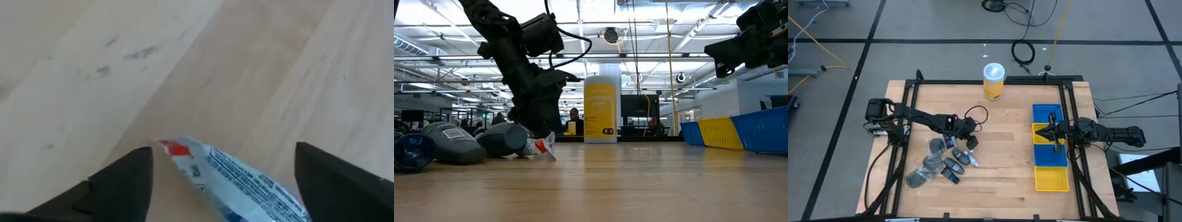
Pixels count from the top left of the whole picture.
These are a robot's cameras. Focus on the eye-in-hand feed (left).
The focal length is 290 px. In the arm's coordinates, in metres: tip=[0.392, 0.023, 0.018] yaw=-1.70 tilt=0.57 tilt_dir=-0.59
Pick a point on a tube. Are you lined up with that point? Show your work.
Tube: at (242, 196)
Where the gripper would land: (209, 152)
Error right in the image ≈ 0.012 m
Error up in the image ≈ -0.019 m
Image right, in the arm's axes = (cos(yaw), sin(yaw)) = (cos(-1.70), sin(-1.70)) = (-0.129, -0.992)
Image up, in the arm's axes = (-sin(yaw), cos(yaw)) = (0.992, -0.129)
Move = error right × image right + error up × image up = 0.012 × (-0.129, -0.992) + (-0.019) × (0.992, -0.129) = (-0.020, -0.009) m
Target = tip + move = (0.392, 0.023) + (-0.020, -0.009) = (0.372, 0.014) m
Length of the move = √((-0.020)² + (-0.009)²) = 0.022 m
Lined up (within 0.02 m)? 0.022 ≥ 0.02, so no
